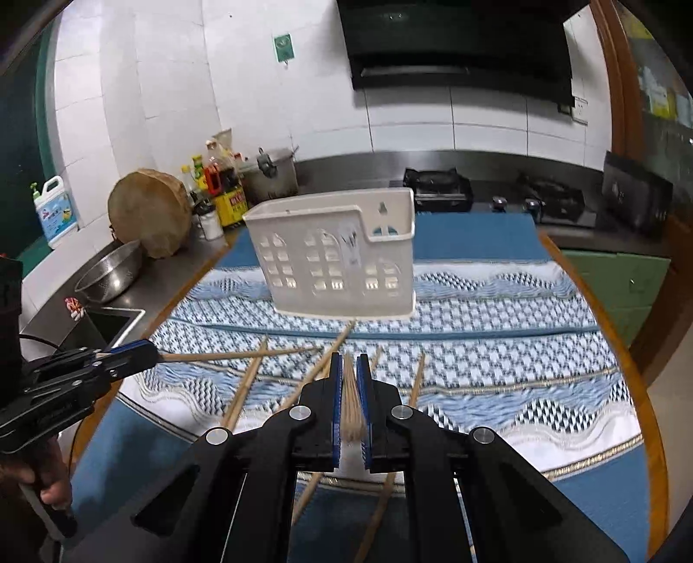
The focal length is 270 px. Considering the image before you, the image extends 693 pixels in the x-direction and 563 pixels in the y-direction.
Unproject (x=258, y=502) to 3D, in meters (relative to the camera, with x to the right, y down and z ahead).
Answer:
(-0.020, 0.048, 0.046)

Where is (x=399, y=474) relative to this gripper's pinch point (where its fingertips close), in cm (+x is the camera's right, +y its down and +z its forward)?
(4.3, 11.0, 4.9)

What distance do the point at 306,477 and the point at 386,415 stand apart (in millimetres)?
164

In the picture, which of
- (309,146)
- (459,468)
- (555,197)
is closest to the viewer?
(459,468)

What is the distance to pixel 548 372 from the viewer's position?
0.215 m

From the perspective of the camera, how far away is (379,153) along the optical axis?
3.042ft

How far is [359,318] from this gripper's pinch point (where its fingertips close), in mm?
201

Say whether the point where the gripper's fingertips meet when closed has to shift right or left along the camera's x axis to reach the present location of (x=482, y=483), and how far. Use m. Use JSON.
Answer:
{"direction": "right", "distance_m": 0.033}

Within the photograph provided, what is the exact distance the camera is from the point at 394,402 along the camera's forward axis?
0.088 metres

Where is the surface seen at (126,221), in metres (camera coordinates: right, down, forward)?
(-0.729, -0.243, 0.637)

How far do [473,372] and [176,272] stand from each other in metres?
0.692

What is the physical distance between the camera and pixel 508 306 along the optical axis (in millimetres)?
299

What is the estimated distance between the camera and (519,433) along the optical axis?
178mm

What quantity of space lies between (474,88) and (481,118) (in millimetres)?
129

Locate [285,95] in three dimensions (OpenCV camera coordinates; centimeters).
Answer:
(-24.5, -80.7, 83.7)

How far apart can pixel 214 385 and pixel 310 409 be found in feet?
0.834

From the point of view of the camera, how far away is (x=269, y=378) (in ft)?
0.922

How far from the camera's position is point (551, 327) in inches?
9.95

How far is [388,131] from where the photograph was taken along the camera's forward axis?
0.882m

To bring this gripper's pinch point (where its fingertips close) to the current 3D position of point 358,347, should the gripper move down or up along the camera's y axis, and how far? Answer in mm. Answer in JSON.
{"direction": "down", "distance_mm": 23}

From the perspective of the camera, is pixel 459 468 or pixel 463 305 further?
pixel 463 305

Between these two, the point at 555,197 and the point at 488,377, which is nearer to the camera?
the point at 488,377

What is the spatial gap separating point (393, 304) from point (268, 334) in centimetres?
16.5

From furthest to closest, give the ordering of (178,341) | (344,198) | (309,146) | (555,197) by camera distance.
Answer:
(309,146)
(555,197)
(178,341)
(344,198)

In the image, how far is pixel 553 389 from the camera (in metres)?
0.199

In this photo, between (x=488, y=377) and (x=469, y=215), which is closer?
(x=488, y=377)

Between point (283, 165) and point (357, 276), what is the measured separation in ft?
2.472
